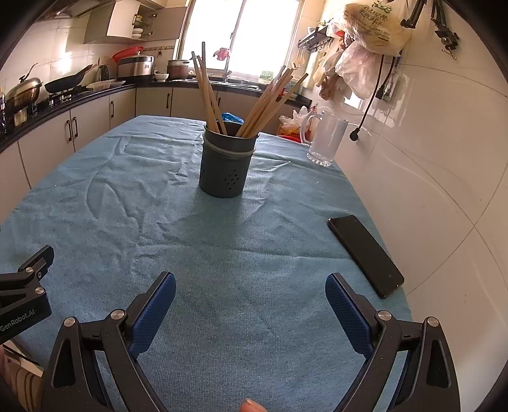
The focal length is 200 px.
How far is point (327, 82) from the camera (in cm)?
83.3
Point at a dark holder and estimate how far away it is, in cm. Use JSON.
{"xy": [226, 156], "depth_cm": 25.2}
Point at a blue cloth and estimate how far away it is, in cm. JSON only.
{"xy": [251, 325], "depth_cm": 16.5}
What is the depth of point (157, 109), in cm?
130.3
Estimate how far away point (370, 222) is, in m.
0.35
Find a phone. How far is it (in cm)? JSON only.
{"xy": [378, 268], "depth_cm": 24.6}
